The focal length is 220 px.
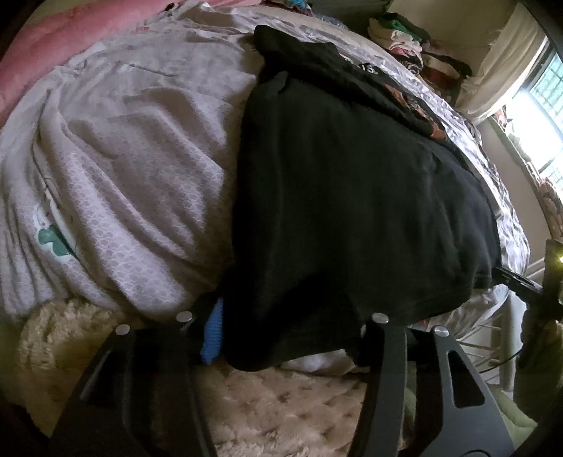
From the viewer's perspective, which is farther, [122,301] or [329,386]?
[329,386]

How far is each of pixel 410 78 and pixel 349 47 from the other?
0.279 metres

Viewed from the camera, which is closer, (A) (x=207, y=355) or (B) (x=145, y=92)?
(A) (x=207, y=355)

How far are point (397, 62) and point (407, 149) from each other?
132.3 centimetres

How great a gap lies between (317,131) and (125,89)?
0.602ft

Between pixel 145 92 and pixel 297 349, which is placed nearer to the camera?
pixel 297 349

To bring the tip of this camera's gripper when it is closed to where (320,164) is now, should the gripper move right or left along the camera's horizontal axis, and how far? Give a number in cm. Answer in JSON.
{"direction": "right", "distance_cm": 2.5}

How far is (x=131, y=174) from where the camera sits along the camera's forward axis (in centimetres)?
9.1

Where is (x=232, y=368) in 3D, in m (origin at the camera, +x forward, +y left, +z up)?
(0.103, 0.029, -0.084)

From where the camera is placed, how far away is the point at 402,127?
0.241m

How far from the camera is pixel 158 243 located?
89 mm

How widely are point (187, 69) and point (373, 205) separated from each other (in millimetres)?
222

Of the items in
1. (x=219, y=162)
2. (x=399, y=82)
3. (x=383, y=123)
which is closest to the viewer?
(x=219, y=162)

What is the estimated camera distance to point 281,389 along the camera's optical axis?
0.363 ft

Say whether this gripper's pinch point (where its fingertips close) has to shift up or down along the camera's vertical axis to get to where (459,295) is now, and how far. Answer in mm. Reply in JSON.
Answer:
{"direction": "down", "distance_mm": 32}

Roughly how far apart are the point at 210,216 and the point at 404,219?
0.141 meters

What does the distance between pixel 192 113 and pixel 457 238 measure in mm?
266

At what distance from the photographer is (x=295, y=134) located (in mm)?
138

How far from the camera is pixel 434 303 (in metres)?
0.140

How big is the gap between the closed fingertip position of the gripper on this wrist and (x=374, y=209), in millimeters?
81

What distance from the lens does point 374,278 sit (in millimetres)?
126

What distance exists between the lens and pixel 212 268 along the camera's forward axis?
10.1 centimetres

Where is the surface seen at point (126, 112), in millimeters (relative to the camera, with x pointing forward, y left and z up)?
(112, 114, 82)

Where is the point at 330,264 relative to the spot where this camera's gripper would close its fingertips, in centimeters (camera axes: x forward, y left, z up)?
(-1.3, -2.8, 1.3)

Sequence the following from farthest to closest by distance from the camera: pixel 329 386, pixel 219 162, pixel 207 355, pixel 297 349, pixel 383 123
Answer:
pixel 383 123, pixel 329 386, pixel 219 162, pixel 297 349, pixel 207 355

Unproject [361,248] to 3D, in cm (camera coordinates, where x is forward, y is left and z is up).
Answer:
(12.8, -5.0, -1.5)

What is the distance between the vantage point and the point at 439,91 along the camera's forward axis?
1.272 metres
